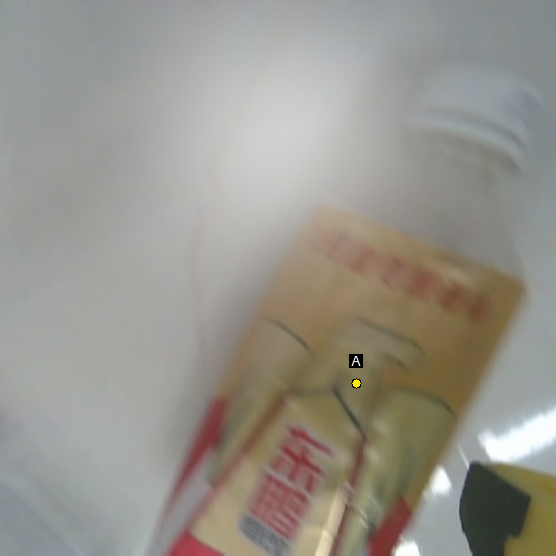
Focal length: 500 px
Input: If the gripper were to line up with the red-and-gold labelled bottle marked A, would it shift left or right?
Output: Right
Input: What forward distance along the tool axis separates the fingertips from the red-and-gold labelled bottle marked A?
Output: 4.5 cm
